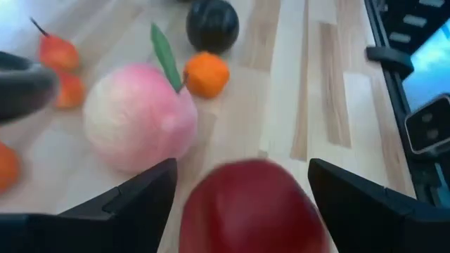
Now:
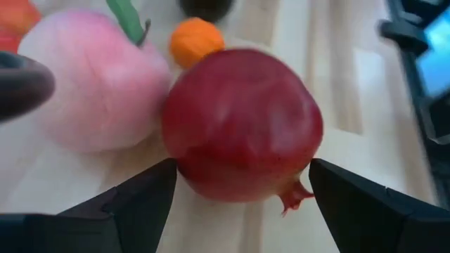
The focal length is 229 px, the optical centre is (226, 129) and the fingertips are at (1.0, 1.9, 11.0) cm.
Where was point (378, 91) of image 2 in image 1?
[365, 110]
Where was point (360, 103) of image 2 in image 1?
[349, 121]
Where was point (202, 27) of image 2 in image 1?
[210, 61]
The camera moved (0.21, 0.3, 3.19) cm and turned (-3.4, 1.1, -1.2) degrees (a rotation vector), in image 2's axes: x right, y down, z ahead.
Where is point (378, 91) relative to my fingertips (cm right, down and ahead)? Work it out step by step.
Match in image 1: (365, 110)
Lens distortion: small
With the camera's turn undone = (365, 110) rotated by (3.4, -1.1, 1.2) degrees = (360, 99)
Disparity in x = 360 − 378 = -18 px
Pixels from centre = 360 − 226 = 134 px
Depth = (focal length × move right − pixels from centre × move ahead) / disparity = (229 × 0.21 − 134 × 3.19) / (-18) = (48.09 − 427.46) / (-18) = -379.37 / (-18) = 21.1 cm
Right of the camera ≈ 14.2 cm
Down from the camera ≈ -3.5 cm
From the fingertips = (right, down, depth) − fingertips = (14.2, -3.5, 21.1) − (1.0, 1.9, 11.0) = (13.2, -5.4, 10.1) cm
Between the fingers? no
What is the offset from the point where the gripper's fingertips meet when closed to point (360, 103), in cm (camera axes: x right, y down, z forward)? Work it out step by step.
Match in image 1: (349, 121)
Lens distortion: small
With the camera's turn undone = (349, 121) rotated by (3.4, -1.1, 1.2) degrees = (344, 110)
Disparity in x = 344 − 360 = -16 px
Pixels from centre = 344 − 226 = 118 px
Depth = (focal length × move right − pixels from centre × move ahead) / disparity = (229 × 0.21 − 118 × 3.19) / (-16) = (48.09 − 376.42) / (-16) = -328.33 / (-16) = 20.5 cm
Right of the camera = (x − centre x) × depth / focal length = (360 − 226) × 20.5 / 229 = 12.0 cm
Down from the camera = (y − centre y) × depth / focal length = (103 − 129) × 20.5 / 229 = -2.3 cm
From the fingertips = (right, down, depth) − fingertips = (12.0, -2.3, 20.5) − (1.0, 1.9, 11.0) = (11.0, -4.2, 9.5) cm
Between the fingers? no
